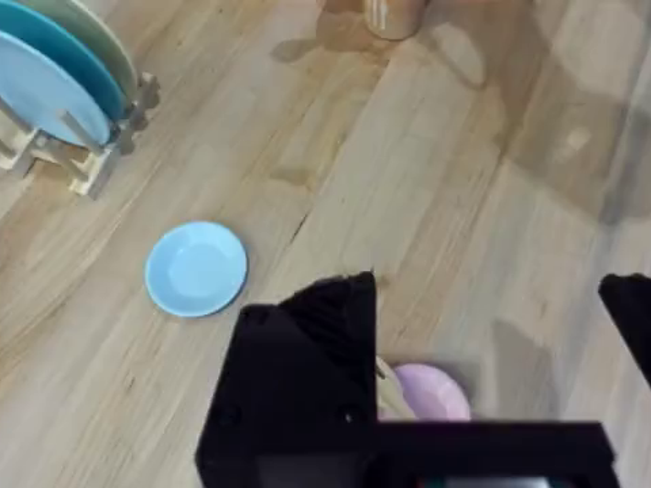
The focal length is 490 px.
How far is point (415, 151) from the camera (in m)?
0.444
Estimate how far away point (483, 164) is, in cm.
44.1
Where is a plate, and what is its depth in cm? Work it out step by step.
Pixel: (198, 262)
Endpoints: (145, 269), (246, 269)
Size in the image = 246 - 145 = 101 px
True size ≈ 7.9 cm
Distance = focal length · true size / size in the image = 490 · 7.9 / 101 = 38.3 cm
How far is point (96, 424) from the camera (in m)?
0.362
